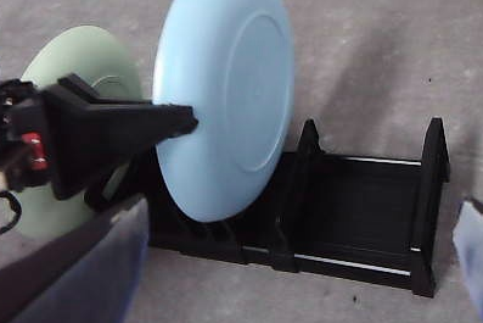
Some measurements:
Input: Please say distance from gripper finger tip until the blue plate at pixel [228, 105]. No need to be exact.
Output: 25 cm
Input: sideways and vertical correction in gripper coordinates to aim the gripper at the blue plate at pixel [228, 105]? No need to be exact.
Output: left: 5 cm; down: 7 cm
